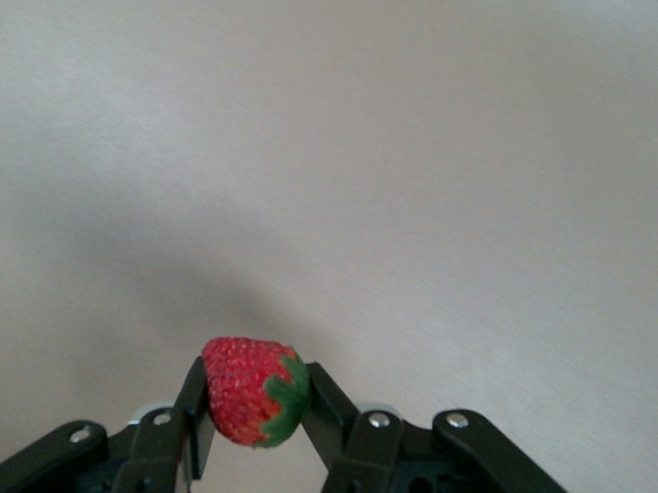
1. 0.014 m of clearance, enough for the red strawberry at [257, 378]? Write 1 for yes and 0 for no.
0
